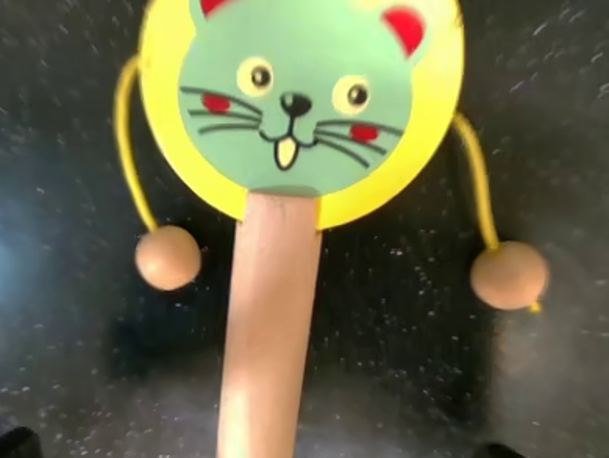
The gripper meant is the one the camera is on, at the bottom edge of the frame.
horizontal and vertical fingertip correction for the rattle	0.5 centimetres to the right, then 6.4 centimetres up
horizontal and vertical fingertip correction for the tan handle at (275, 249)	0.2 centimetres to the right, then 4.2 centimetres up
sensor-to-tan handle distance	7.7 centimetres
